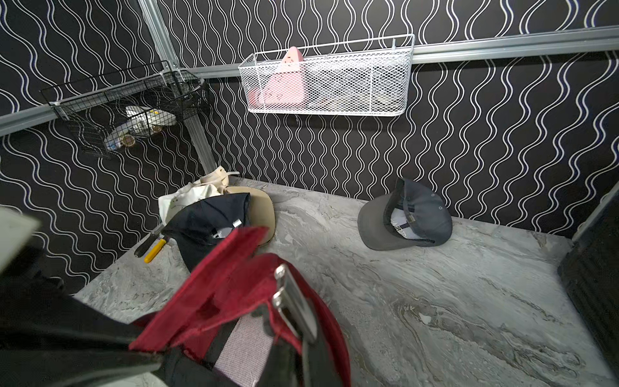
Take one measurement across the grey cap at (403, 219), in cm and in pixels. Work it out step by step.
Actual span: about 18.7 cm
Edge pixels: (400, 178), (406, 247)
Apparent span = sqrt((406 - 400)^2 + (247 - 178)^2) = 69 px
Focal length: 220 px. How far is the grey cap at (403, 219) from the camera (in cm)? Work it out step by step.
Distance from the camera = focal length * actual span / apparent span = 220 * 18.7 / 69 = 59.6 cm
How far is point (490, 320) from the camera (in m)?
0.410
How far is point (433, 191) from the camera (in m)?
0.625
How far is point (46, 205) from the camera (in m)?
0.545
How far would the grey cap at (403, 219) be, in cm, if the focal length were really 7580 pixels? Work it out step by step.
Distance from the camera = focal length * actual span / apparent span = 7580 * 18.7 / 69 = 2054.3 cm
